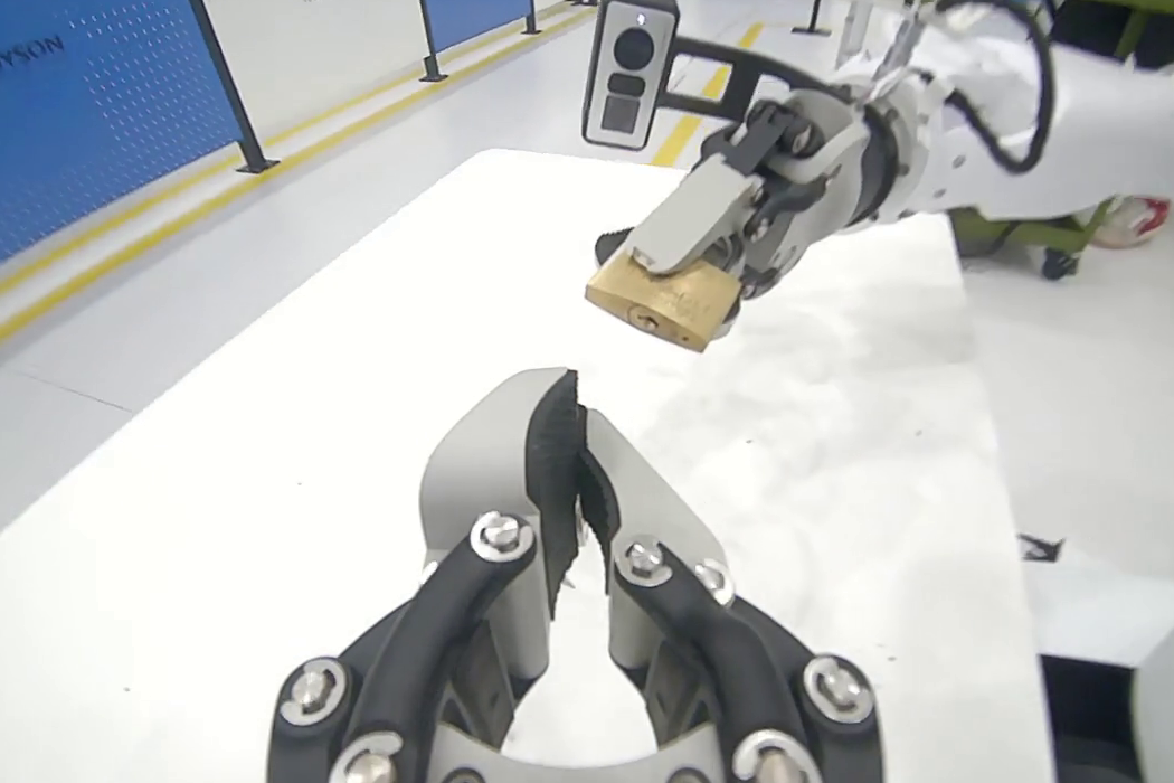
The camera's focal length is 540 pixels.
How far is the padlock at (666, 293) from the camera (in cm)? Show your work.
True size ~ 4.6 cm
Endpoints: (602, 266), (728, 319)
Size in pixels = sqrt((728 - 602)**2 + (319 - 266)**2) = 137 px
Distance from the camera = focal length * true size / size in pixels = 540 * 4.6 / 137 = 18.1 cm
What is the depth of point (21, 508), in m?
1.106
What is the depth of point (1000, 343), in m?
1.469
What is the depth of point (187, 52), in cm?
192.6
